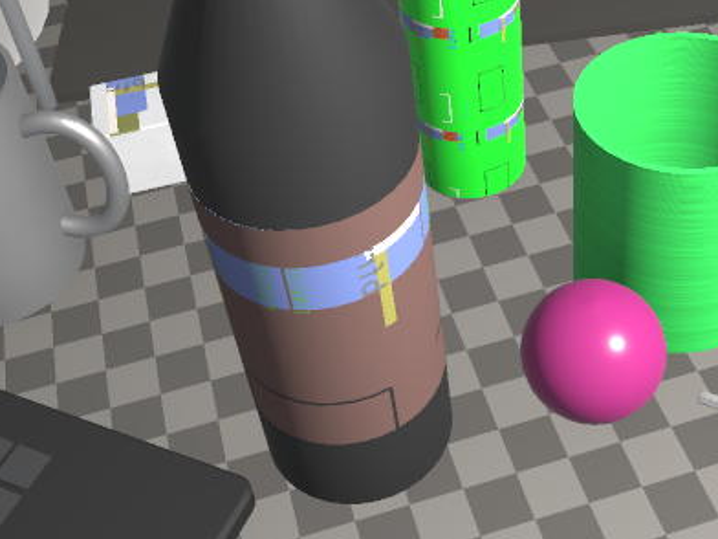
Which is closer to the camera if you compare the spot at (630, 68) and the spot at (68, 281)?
The spot at (630, 68)
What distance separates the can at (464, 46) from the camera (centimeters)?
49.8cm
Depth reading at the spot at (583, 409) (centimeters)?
44.4cm
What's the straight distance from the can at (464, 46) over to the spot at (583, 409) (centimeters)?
16.2cm
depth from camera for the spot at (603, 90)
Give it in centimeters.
48.0cm
